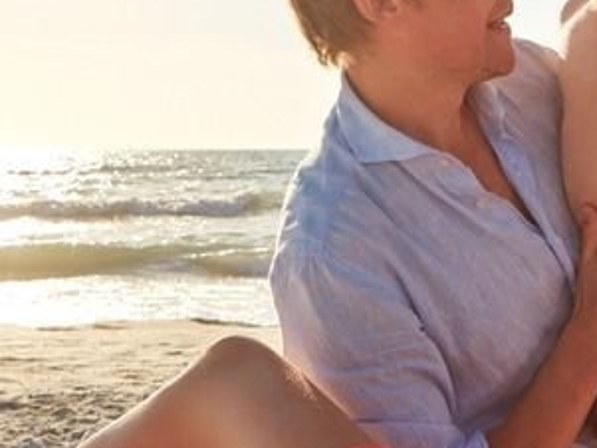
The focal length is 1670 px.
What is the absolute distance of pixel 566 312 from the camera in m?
3.70

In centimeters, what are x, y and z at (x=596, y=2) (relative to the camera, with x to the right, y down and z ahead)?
(74, -55, 411)

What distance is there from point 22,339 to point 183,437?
9.94 meters

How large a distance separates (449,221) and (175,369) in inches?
280

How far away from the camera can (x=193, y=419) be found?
278cm

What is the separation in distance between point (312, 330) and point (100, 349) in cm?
868

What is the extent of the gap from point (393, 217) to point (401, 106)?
10.5 inches

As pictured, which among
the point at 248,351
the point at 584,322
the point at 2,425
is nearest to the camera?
the point at 248,351

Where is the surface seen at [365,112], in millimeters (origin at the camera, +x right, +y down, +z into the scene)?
(145, -241, 3607)

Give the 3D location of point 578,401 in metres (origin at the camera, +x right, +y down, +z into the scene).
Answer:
(0.58, 0.37, 3.47)

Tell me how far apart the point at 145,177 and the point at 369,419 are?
32878 mm

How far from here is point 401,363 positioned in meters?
3.37

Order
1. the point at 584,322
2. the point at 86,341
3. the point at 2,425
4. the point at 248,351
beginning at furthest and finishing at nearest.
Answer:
the point at 86,341 > the point at 2,425 > the point at 584,322 > the point at 248,351

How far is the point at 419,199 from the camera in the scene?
11.7ft

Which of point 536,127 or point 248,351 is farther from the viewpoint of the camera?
point 536,127

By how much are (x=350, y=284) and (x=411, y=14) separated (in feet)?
2.06

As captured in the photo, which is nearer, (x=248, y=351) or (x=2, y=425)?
(x=248, y=351)

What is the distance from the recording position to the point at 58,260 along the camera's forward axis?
65.9 feet

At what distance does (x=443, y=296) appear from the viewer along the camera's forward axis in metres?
3.55

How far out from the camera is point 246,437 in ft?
8.81

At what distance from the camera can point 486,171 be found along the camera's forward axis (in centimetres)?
371

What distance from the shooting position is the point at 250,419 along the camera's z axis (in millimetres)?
2688
